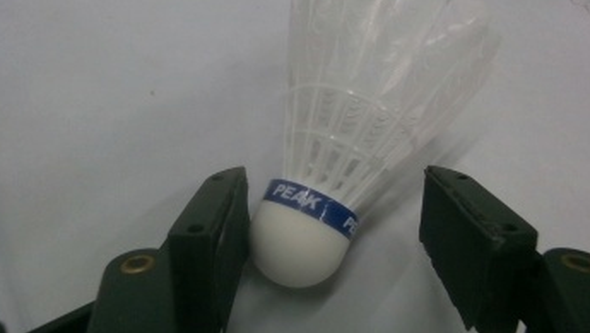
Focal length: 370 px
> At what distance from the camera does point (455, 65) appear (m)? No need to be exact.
0.09
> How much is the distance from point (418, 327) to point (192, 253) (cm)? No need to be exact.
7
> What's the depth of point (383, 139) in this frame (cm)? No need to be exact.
8
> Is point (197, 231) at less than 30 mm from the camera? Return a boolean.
false
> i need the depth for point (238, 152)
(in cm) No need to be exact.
13
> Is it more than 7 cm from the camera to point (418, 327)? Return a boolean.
true
